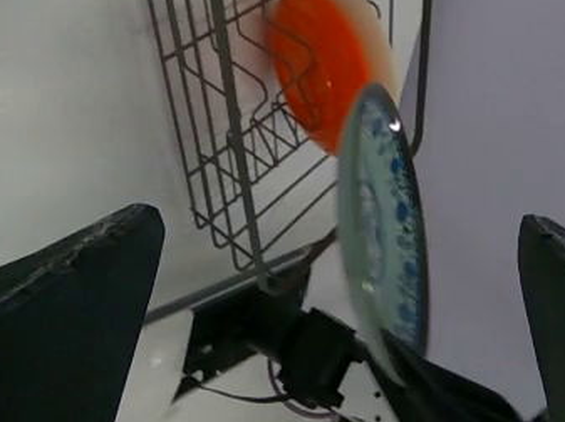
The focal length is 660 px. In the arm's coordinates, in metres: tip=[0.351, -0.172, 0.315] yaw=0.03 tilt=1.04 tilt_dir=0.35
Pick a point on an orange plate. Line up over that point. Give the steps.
Orange plate: pixel (321, 67)
Spot straight below the gripper: left of the picture
Gap right in the picture ≈ 0.276 m
Gap up in the picture ≈ -0.142 m
Picture right, in the arm's axes = (cos(yaw), sin(yaw)) = (cos(0.03), sin(0.03)) = (1.000, 0.030)
Picture up, in the arm's axes = (-sin(yaw), cos(yaw)) = (-0.030, 1.000)
Move = gap right × picture right + gap up × picture up = 0.276 × (1.000, 0.030) + (-0.142) × (-0.030, 1.000) = (0.280, -0.134) m
Goal = tip + move = (0.351, -0.172) + (0.280, -0.134) = (0.631, -0.306) m
Length of the move = √(0.280² + (-0.134)²) = 0.310 m
Already lined up (within 0.02 m)? 0.310 ≥ 0.02, so no
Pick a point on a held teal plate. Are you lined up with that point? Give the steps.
Held teal plate: pixel (383, 216)
Spot straight below the gripper: left of the picture
Gap right in the picture ≈ 0.149 m
Gap up in the picture ≈ -0.140 m
Picture right, in the arm's axes = (cos(yaw), sin(yaw)) = (cos(0.03), sin(0.03)) = (1.000, 0.030)
Picture up, in the arm's axes = (-sin(yaw), cos(yaw)) = (-0.030, 1.000)
Move = gap right × picture right + gap up × picture up = 0.149 × (1.000, 0.030) + (-0.140) × (-0.030, 1.000) = (0.153, -0.136) m
Goal = tip + move = (0.351, -0.172) + (0.153, -0.136) = (0.504, -0.308) m
Length of the move = √(0.153² + (-0.136)²) = 0.205 m
Lined up (within 0.02 m)? 0.205 ≥ 0.02, so no
